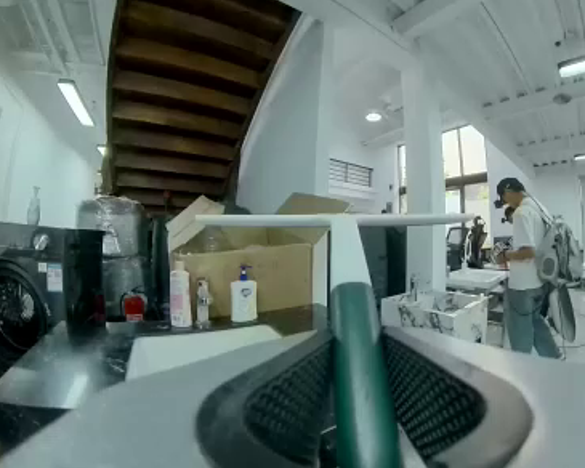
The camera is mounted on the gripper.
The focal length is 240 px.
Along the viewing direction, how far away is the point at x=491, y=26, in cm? 109.3cm.
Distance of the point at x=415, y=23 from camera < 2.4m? Yes.
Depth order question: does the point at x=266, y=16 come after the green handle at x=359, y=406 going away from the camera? Yes.
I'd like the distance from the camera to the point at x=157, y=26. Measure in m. 1.303m.
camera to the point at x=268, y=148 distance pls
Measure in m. 2.047m.
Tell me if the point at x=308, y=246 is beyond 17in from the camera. Yes.
